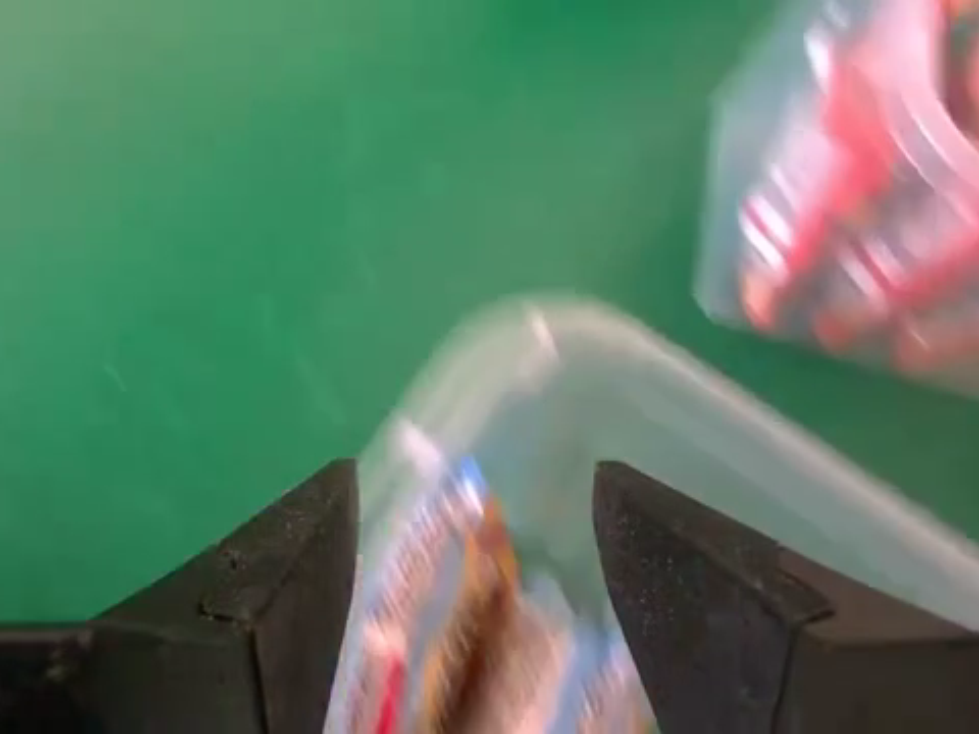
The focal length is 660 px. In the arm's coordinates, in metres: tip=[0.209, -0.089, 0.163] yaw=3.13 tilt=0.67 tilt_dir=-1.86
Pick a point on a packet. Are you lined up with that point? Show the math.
Packet: at (443, 610)
Where the gripper would land if lowered vertically: (406, 517)
Offset right in the picture ≈ 0.009 m
Offset up in the picture ≈ -0.023 m
Picture right, in the arm's axes = (cos(yaw), sin(yaw)) = (cos(3.13), sin(3.13)) = (-1.000, 0.012)
Picture up, in the arm's axes = (-sin(yaw), cos(yaw)) = (-0.012, -1.000)
Move = offset right × picture right + offset up × picture up = 0.009 × (-1.000, 0.012) + (-0.023) × (-0.012, -1.000) = (-0.009, 0.023) m
Goal = tip + move = (0.209, -0.089) + (-0.009, 0.023) = (0.200, -0.066) m
Distance to move = √((-0.009)² + 0.023²) = 0.025 m
Lined up (within 0.02 m)? 0.025 ≥ 0.02, so no
